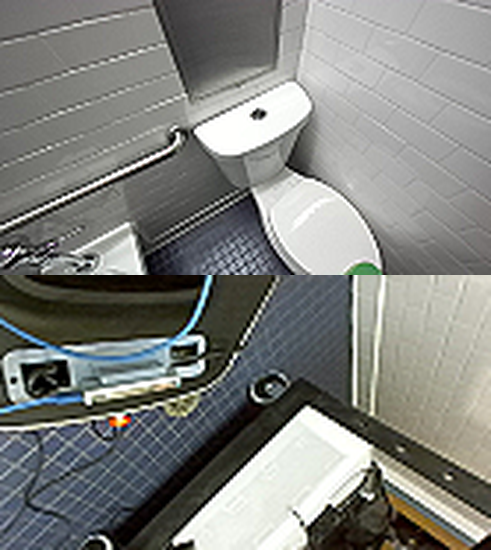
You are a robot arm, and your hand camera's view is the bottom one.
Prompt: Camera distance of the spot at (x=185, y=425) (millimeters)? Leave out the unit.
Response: 975

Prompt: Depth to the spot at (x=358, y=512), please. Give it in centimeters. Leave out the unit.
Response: 97.5

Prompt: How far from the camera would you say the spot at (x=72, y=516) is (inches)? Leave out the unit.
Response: 32.6

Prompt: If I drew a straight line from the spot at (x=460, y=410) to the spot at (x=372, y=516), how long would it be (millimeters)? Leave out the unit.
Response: 629

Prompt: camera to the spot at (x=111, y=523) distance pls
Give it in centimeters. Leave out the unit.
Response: 94.6

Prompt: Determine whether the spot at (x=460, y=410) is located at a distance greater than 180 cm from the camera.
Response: Nope

